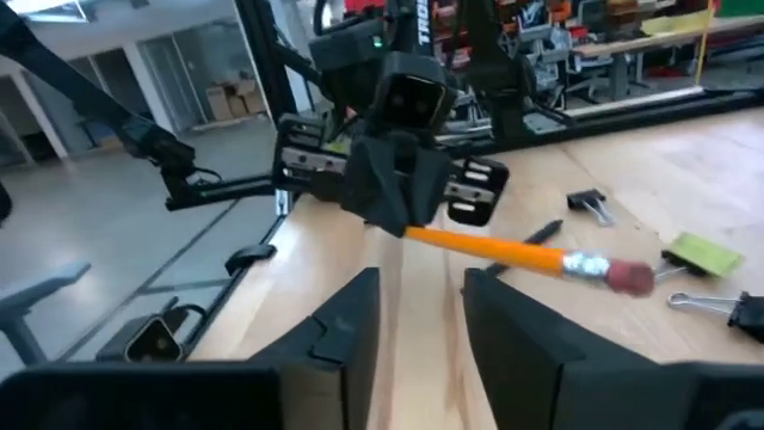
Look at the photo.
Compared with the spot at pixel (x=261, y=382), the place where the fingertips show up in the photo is higher.
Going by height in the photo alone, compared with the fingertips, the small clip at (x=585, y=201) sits higher.
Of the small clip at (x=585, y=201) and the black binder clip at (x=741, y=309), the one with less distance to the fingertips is the black binder clip.
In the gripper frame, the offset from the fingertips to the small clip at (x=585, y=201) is 20.0 cm to the right, 7.0 cm down and 28.8 cm forward.
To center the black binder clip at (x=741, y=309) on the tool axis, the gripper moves 21.4 cm to the right and 8.3 cm down.
